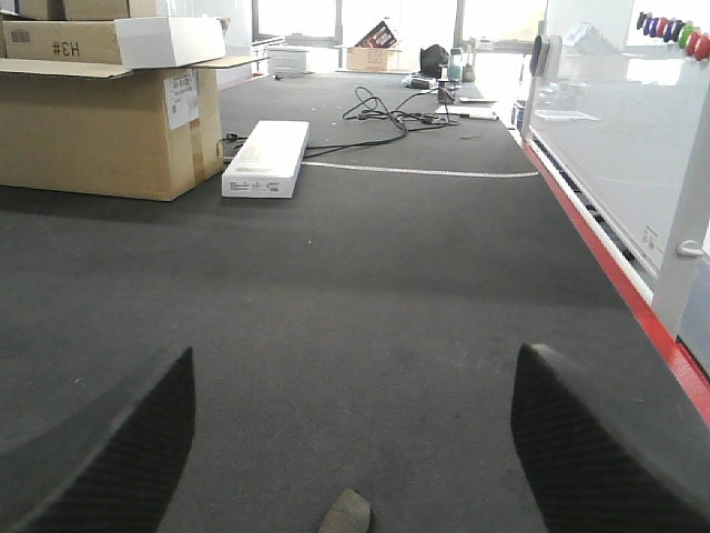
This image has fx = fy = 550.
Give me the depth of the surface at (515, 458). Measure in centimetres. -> 46.8 centimetres.
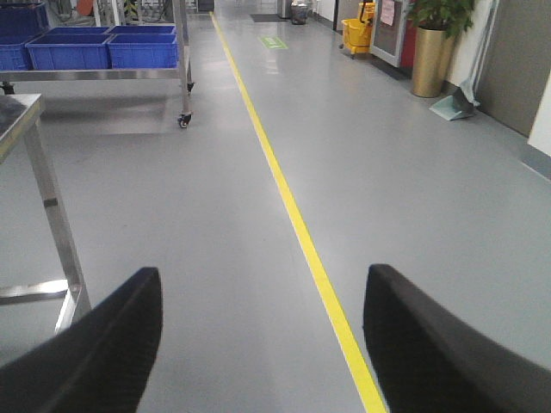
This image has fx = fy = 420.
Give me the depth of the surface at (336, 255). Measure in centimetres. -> 172.4 centimetres.
